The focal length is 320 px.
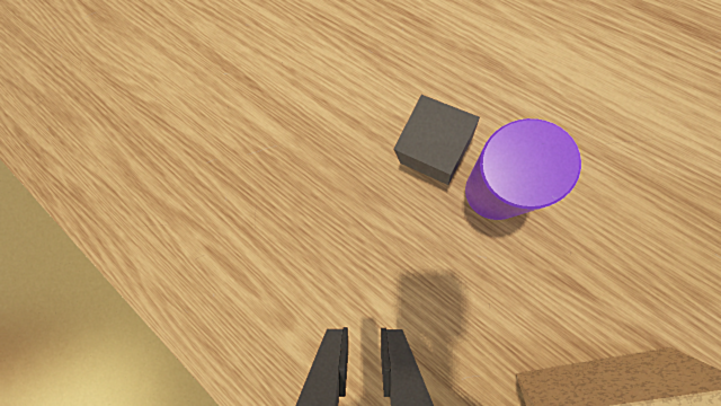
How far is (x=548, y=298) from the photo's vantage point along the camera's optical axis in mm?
191

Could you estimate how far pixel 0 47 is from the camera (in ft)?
1.105

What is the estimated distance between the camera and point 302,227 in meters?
0.234

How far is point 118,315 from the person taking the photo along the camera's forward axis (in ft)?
3.356

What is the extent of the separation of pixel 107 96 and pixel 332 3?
8.85 inches

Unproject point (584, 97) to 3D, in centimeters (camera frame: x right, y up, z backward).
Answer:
(14.0, 6.6, -19.9)

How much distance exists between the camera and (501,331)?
195 mm

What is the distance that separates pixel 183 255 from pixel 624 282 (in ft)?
0.998

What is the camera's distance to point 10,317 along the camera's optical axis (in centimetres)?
113.1

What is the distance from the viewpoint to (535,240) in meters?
0.196

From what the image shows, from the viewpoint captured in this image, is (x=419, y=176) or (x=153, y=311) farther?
(x=153, y=311)

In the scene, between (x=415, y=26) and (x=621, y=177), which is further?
(x=415, y=26)

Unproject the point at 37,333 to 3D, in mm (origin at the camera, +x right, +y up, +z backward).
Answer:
(-1114, -449, -1094)

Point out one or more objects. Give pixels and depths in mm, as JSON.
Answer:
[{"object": "block", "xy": [435, 139], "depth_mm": 182}, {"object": "cylinder", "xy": [523, 169], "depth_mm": 131}]

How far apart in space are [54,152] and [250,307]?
9.93 inches

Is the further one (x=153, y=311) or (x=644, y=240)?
(x=153, y=311)

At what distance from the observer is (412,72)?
0.745 ft

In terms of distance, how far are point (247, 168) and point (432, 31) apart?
17.2 cm
